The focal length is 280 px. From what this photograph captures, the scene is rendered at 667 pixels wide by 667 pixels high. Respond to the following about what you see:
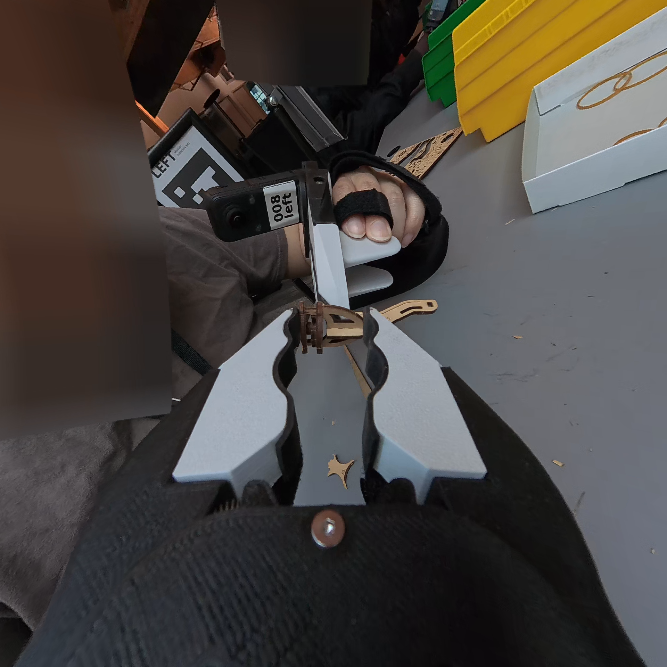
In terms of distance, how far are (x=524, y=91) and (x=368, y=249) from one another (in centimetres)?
32.7

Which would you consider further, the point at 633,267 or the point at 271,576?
the point at 633,267

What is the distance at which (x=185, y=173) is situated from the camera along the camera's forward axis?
2.294 feet

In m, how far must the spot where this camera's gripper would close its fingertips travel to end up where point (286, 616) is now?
0.125

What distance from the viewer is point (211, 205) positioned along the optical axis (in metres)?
0.227

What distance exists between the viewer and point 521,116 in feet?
1.117

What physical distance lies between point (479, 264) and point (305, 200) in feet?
0.547

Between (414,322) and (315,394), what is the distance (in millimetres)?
129

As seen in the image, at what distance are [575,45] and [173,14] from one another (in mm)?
6088

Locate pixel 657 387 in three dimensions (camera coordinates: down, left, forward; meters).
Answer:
(0.026, -0.157, 0.136)

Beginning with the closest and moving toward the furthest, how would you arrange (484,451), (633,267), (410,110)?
(484,451), (633,267), (410,110)

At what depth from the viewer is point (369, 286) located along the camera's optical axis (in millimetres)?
199

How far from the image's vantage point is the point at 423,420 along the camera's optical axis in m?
0.075

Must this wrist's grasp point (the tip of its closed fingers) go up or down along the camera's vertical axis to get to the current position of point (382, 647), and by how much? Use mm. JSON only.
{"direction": "down", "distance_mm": 56}

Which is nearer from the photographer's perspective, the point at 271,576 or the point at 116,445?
the point at 271,576

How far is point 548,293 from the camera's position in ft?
0.653

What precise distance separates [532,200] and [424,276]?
0.106 metres

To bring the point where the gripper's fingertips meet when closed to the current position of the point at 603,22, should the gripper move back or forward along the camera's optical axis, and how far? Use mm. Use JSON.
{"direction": "forward", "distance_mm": 117}

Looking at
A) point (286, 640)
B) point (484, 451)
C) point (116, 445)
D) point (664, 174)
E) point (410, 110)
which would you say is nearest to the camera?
point (286, 640)

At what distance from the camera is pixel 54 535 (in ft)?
0.637

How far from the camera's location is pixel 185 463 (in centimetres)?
6.5

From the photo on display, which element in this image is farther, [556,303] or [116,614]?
[556,303]

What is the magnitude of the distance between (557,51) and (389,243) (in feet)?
1.053

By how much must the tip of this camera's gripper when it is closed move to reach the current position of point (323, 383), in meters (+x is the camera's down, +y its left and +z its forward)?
(0.068, 0.009, 0.151)

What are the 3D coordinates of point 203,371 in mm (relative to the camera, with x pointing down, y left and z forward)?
(42, 142, 305)

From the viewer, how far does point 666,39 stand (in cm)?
25.5

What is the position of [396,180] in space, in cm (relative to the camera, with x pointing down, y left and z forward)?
(-12.8, -5.2, 23.3)
